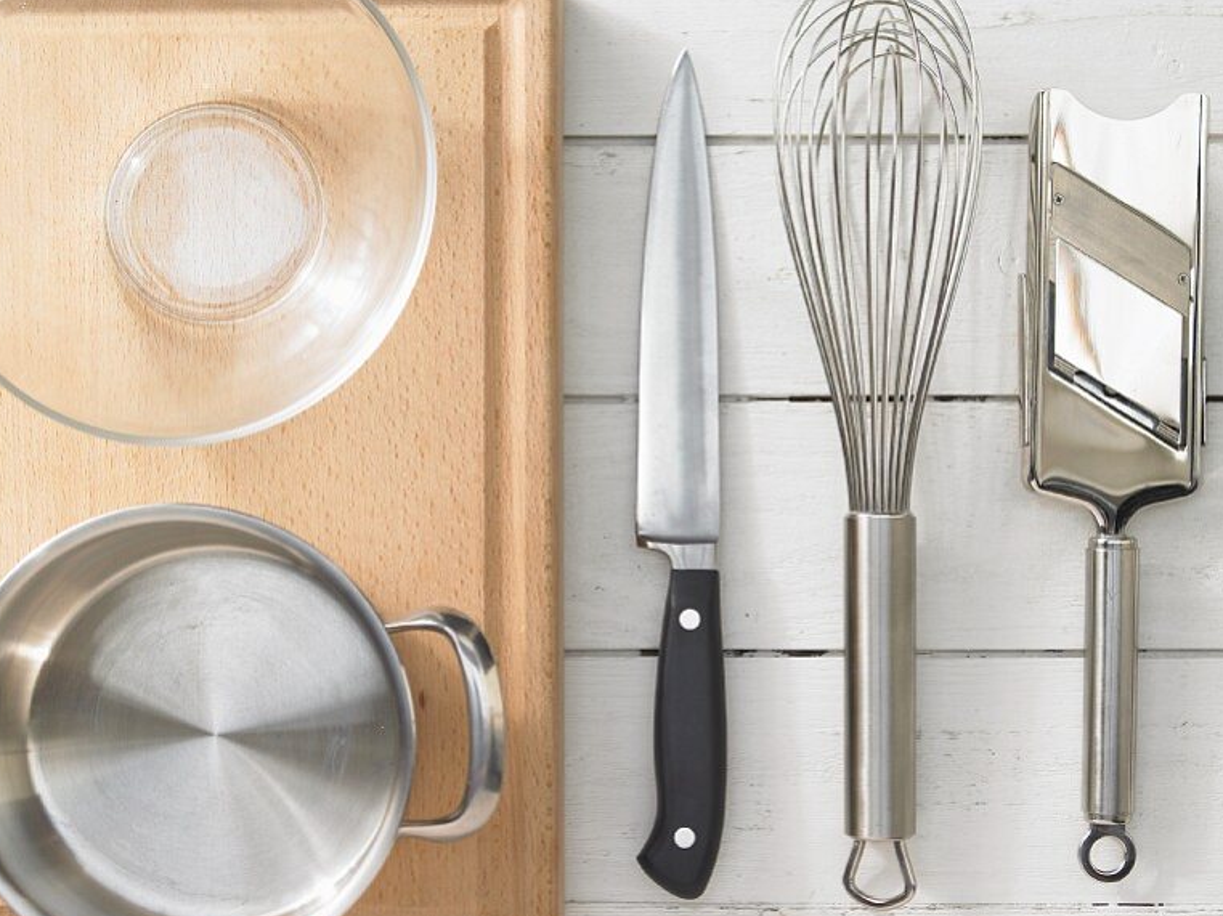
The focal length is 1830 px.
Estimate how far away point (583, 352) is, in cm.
65.2
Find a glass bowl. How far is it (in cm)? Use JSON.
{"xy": [169, 180], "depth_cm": 61.6}
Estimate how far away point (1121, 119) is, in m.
0.644
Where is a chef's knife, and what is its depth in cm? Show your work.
Position in the image: (684, 493)
Edge pixels: (678, 61), (684, 894)
Span in pixels = sqrt((684 - 678)^2 + (894 - 61)^2) = 833 px
True span: about 29.2 cm
Depth = focal length * true span / span in pixels = 1830 * 29.2 / 833 = 64.1 cm
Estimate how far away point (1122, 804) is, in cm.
63.1
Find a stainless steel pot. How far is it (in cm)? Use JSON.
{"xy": [182, 743], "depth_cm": 61.4}
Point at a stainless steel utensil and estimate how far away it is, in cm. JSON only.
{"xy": [881, 312], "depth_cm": 65.4}
